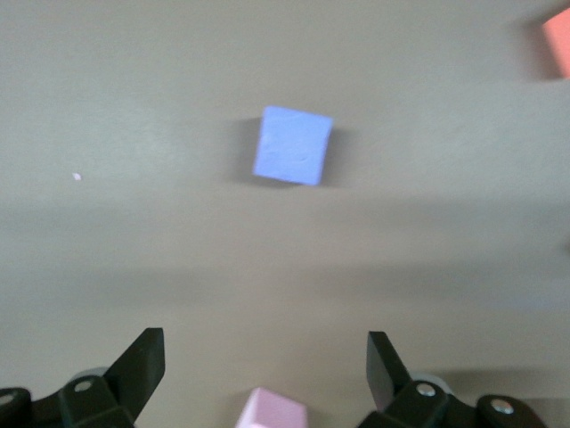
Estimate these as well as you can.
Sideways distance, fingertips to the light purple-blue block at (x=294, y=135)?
Right: 1.6 cm

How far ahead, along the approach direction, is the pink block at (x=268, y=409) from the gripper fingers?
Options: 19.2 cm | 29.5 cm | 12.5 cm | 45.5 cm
19.2 cm

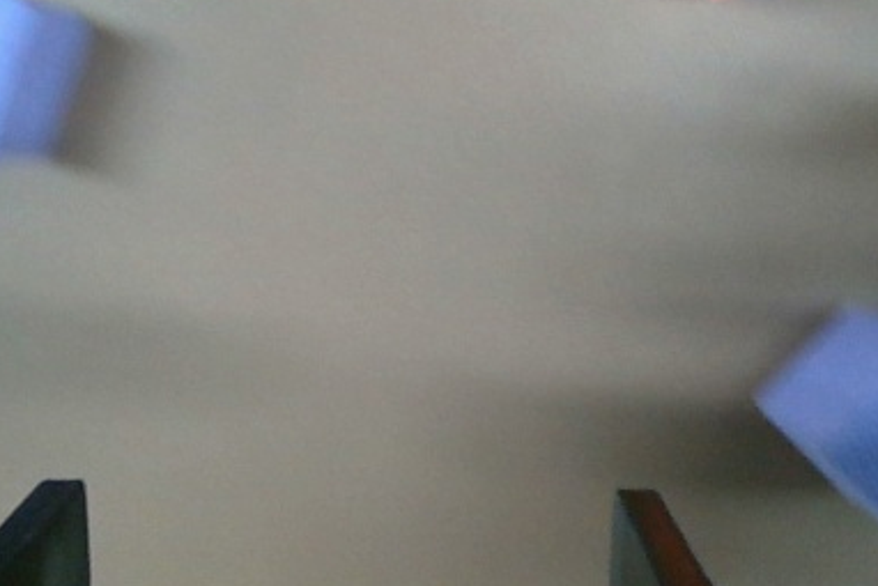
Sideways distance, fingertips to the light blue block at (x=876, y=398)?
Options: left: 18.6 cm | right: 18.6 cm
right: 18.6 cm

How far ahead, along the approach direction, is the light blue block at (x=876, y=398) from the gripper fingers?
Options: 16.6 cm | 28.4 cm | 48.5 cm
16.6 cm

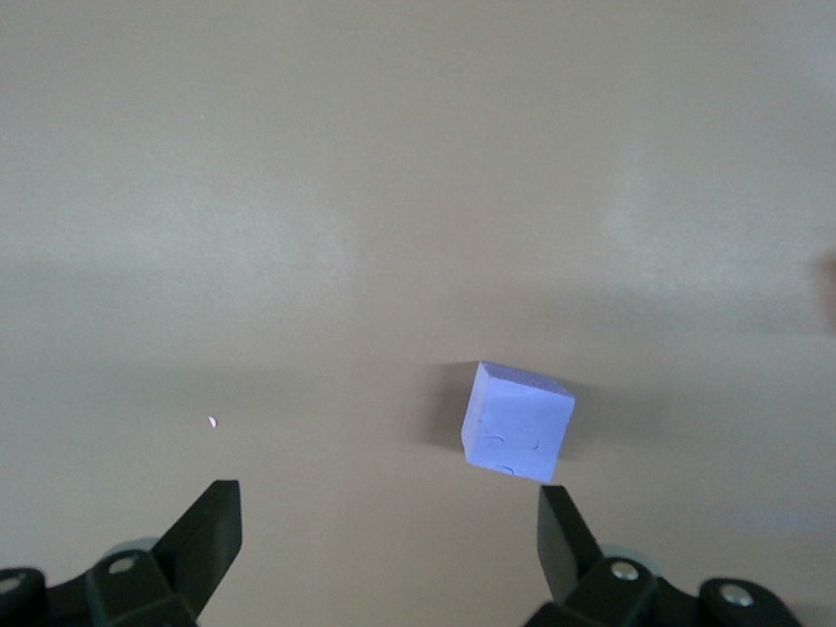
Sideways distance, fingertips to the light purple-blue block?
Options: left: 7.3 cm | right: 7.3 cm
right: 7.3 cm

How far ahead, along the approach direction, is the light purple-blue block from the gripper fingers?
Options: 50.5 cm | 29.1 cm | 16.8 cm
16.8 cm

